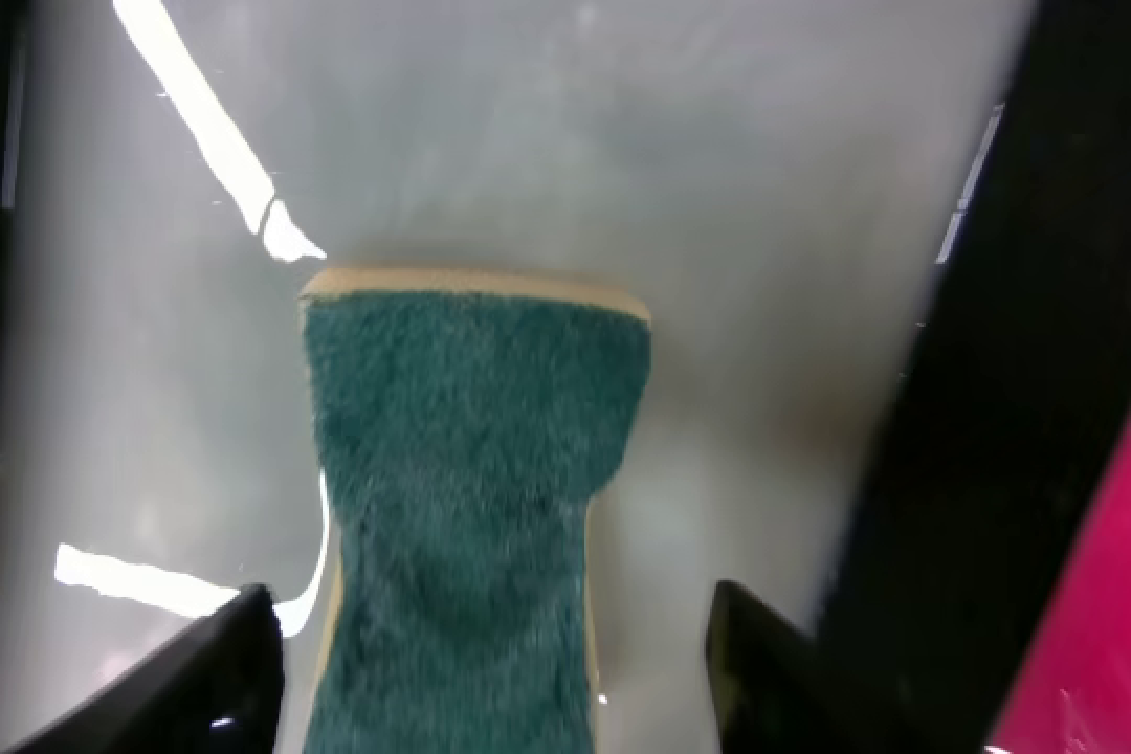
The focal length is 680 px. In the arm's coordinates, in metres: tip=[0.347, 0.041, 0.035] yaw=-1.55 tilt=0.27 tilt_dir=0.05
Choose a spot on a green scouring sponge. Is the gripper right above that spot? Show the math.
Green scouring sponge: at (478, 367)
Where the gripper would land: (490, 568)
Gap right in the image ≈ -0.001 m
Gap up in the image ≈ 0.033 m
Image right, in the arm's axes = (cos(yaw), sin(yaw)) = (cos(-1.55), sin(-1.55)) = (0.021, -1.000)
Image up, in the arm's axes = (-sin(yaw), cos(yaw)) = (1.000, 0.021)
Move = gap right * image right + gap up * image up = -0.001 * (0.021, -1.000) + 0.033 * (1.000, 0.021) = (0.033, 0.002) m
New position = tip + move = (0.347, 0.041) + (0.033, 0.002) = (0.380, 0.043) m
Distance to move = sqrt(0.033^2 + 0.002^2) = 0.033 m
Lined up (within 0.02 m)? 0.033 >= 0.02, so no
